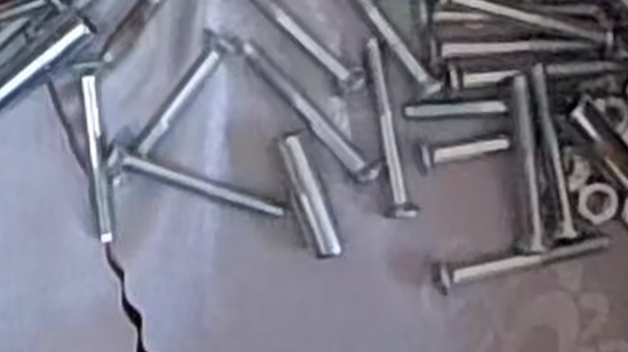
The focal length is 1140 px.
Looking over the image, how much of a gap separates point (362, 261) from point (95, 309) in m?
0.08

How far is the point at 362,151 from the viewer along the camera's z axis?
1.148 feet

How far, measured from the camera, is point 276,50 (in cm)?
34.9

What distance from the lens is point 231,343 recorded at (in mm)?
359

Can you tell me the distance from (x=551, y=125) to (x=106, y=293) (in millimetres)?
145

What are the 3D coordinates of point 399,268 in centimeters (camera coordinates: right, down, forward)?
(2.7, 2.9, 36.2)

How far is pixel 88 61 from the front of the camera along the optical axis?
338mm

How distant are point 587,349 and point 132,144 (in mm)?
160

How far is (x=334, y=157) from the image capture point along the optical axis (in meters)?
0.35

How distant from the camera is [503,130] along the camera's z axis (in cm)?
35.6

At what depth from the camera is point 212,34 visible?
0.34 m

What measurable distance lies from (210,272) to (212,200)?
0.02 m

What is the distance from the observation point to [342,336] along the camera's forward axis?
365mm

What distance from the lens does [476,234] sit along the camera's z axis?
1.182 ft

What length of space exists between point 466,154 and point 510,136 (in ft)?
0.05

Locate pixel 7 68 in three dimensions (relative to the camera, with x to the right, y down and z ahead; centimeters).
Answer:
(-9.2, -3.2, 33.6)

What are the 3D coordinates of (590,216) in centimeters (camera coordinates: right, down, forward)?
(8.7, 1.3, 36.4)
